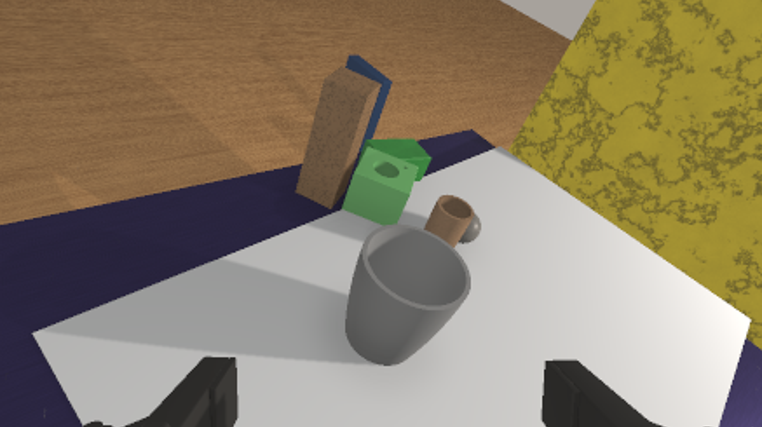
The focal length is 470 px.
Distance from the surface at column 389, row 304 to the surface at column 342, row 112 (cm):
21.3cm
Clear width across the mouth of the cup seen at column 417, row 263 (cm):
8.1cm
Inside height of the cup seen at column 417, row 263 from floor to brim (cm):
8.4cm
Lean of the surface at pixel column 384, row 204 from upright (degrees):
0 degrees
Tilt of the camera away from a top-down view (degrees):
53 degrees
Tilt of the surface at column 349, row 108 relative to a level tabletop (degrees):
90 degrees
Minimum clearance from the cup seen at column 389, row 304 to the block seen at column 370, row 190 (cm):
10.6cm
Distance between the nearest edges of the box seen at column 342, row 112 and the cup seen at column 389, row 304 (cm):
12.3cm
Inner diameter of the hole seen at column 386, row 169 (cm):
3.1cm
